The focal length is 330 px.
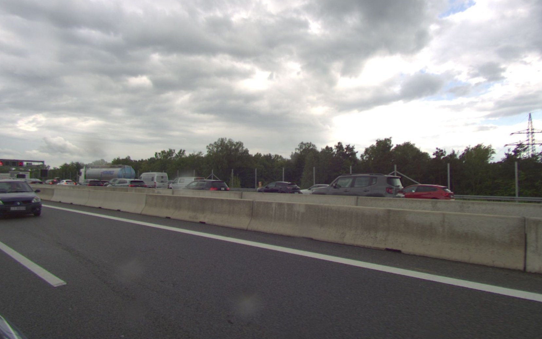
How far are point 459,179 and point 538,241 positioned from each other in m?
61.2

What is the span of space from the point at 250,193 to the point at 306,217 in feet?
25.4

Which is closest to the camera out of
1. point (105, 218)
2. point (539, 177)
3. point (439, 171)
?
point (105, 218)

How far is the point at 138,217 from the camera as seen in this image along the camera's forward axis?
12339 millimetres

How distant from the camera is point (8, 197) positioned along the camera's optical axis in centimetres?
1431

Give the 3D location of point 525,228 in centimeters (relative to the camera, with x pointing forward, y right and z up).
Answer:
(505, 395, -89)

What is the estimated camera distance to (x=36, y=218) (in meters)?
12.4

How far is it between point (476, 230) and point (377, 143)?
74.3m

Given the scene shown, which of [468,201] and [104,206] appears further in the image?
[104,206]

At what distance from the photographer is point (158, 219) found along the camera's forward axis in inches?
466

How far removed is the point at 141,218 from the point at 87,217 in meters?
2.35

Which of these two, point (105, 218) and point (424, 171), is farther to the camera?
point (424, 171)

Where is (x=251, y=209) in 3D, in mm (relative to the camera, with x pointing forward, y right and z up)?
(8985, -543, -1076)

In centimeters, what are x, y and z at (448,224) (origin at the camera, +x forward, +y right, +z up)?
(579, 315, -95)

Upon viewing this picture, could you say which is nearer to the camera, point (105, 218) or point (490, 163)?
point (105, 218)

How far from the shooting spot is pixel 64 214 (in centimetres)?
1338

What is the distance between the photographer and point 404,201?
34.4 ft

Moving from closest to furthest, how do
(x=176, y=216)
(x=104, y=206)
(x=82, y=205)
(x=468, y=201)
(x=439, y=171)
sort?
(x=468, y=201) → (x=176, y=216) → (x=104, y=206) → (x=82, y=205) → (x=439, y=171)

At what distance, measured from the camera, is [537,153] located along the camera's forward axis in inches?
2152

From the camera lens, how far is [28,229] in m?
9.57

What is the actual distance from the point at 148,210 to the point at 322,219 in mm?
7739

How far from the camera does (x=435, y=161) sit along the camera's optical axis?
60686mm

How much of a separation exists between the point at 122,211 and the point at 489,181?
61.7 metres
